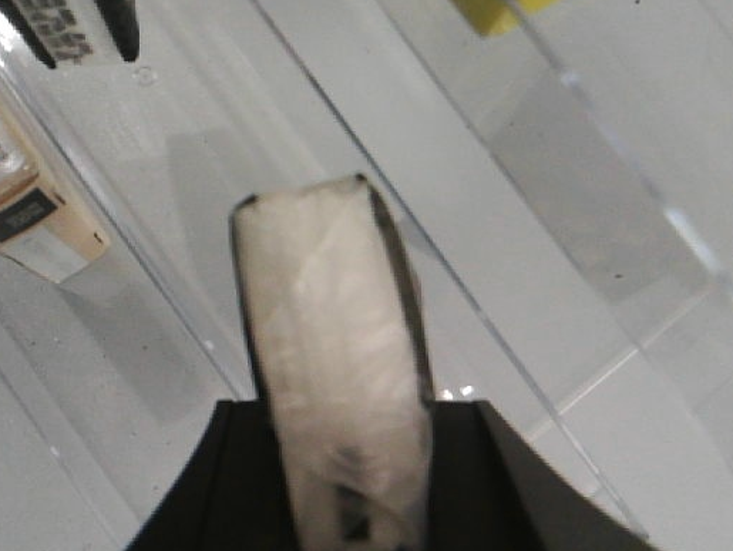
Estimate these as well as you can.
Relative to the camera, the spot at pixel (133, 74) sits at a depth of 25.0 centimetres.
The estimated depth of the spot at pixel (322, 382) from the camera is 9.7 centimetres.
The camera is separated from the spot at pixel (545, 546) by 7.4 centimetres.
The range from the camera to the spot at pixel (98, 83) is 24.6 centimetres.
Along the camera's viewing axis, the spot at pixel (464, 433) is 9.7 centimetres out.
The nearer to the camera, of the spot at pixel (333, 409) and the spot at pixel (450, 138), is the spot at pixel (333, 409).
